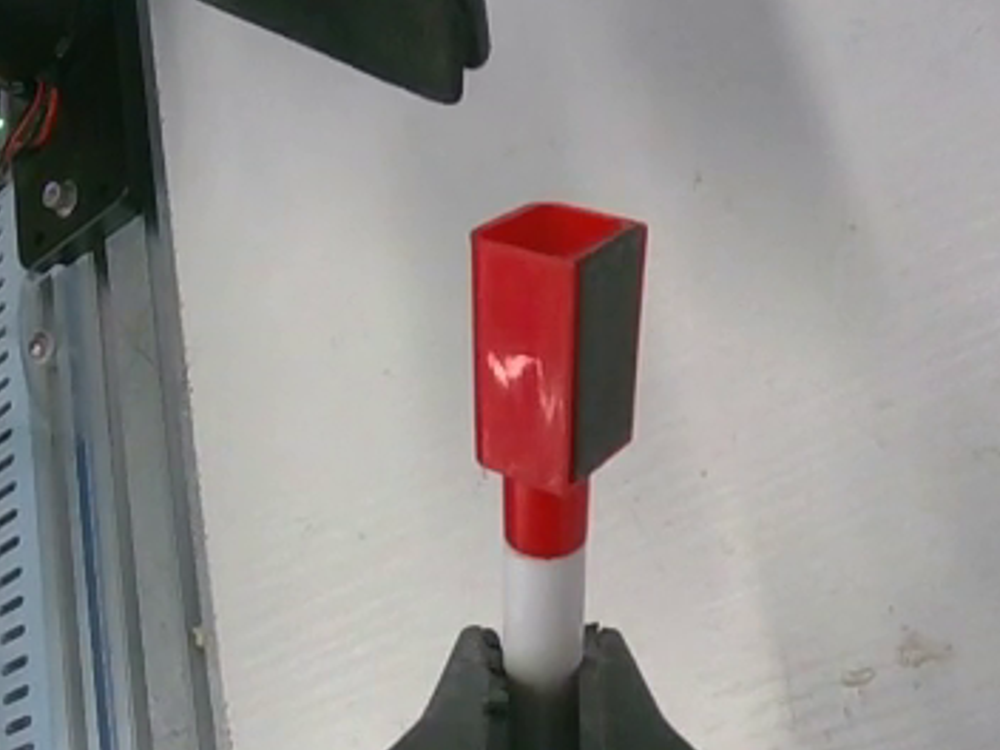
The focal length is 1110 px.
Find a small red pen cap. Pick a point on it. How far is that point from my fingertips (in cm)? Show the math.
Where the fingertips would meet: pixel (550, 653), depth ≈ 14.9 cm
Small red pen cap: pixel (561, 271), depth ≈ 9.4 cm
Forward = object depth - fingertip depth = 9.4 - 14.9 = -5.5 cm
Right of the fingertips ≈ 0.1 cm
Down from the fingertips ≈ -3.9 cm
Distance = √(forward² + right² + down²) = √((-5.5)² + 0.1² + (-3.9)²) = 6.7 cm
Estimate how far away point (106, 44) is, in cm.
40.4
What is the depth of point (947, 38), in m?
0.234
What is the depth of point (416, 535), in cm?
29.7
